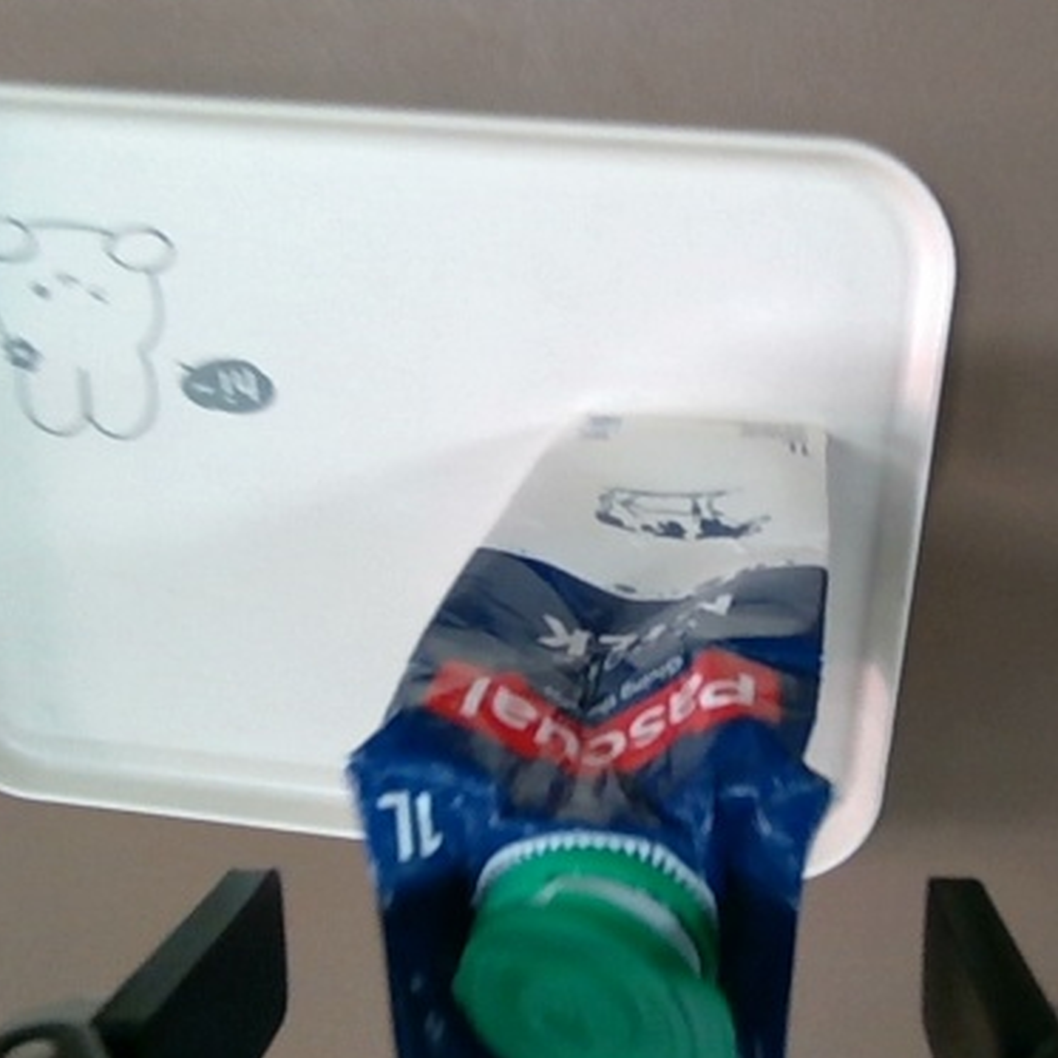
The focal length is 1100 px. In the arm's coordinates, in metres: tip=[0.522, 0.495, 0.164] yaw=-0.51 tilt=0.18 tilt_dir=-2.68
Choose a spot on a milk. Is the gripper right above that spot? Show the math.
Milk: at (614, 798)
Going straight down, the gripper lands at: (615, 905)
Offset right in the picture: about 0.002 m
Offset up in the picture: about 0.024 m
Picture right, in the arm's axes = (cos(yaw), sin(yaw)) = (cos(-0.51), sin(-0.51)) = (0.873, -0.488)
Picture up, in the arm's axes = (-sin(yaw), cos(yaw)) = (0.488, 0.873)
Move = offset right * picture right + offset up * picture up = 0.002 * (0.873, -0.488) + 0.024 * (0.488, 0.873) = (0.013, 0.020) m
New position = tip + move = (0.522, 0.495) + (0.013, 0.020) = (0.535, 0.515) m
Distance to move = sqrt(0.013^2 + 0.020^2) = 0.024 m
Lined up (within 0.02 m)? 0.024 >= 0.02, so no
